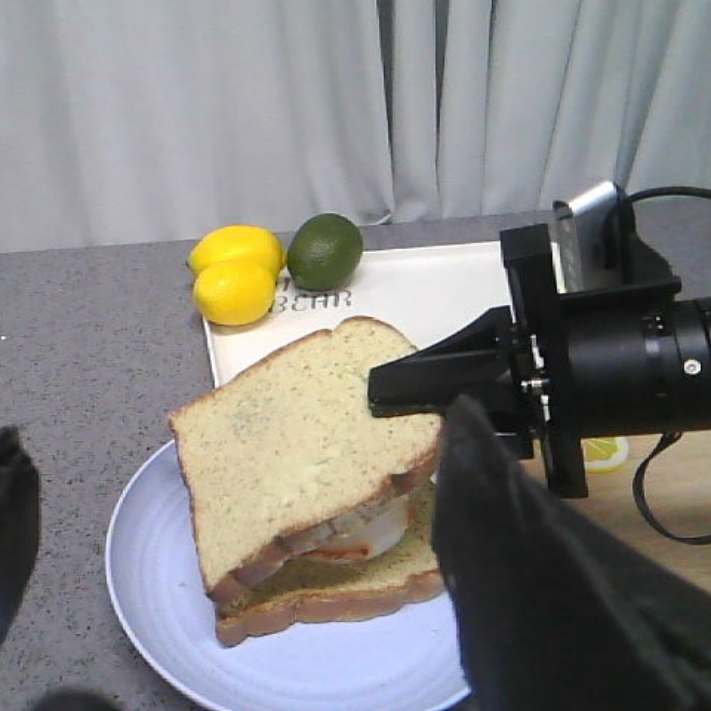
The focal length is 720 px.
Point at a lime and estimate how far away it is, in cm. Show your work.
Position in the image: (326, 251)
Opposite edges: (325, 214), (325, 289)
Apparent size = 289 - 214 = 75 px
True size: about 7.1 cm
Depth = focal length * true size / apparent size = 720 * 7.1 / 75 = 68.2 cm
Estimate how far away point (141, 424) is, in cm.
52.7
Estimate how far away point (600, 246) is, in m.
0.347
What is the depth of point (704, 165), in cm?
86.6
